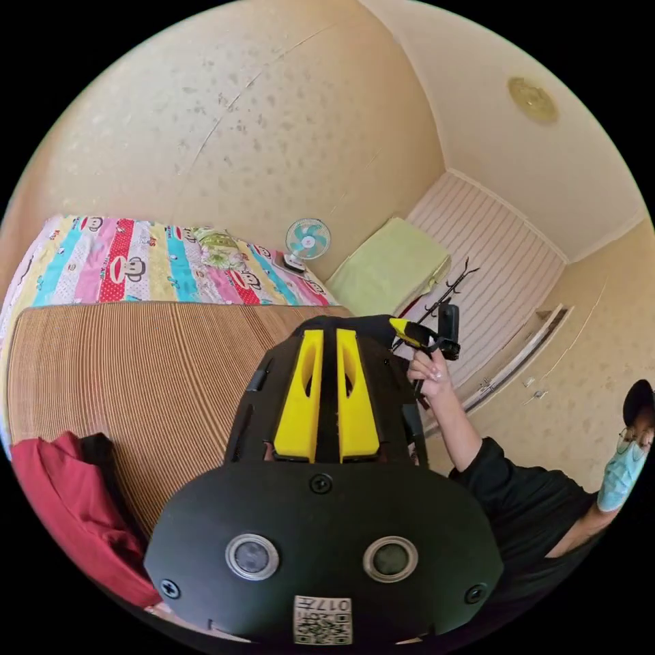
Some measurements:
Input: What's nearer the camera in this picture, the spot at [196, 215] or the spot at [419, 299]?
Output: spot at [196, 215]
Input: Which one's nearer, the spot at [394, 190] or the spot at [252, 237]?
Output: spot at [252, 237]
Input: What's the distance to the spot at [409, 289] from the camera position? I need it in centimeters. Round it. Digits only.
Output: 188
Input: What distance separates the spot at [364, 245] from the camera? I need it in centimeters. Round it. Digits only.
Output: 206
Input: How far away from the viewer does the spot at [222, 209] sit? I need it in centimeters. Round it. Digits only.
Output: 98
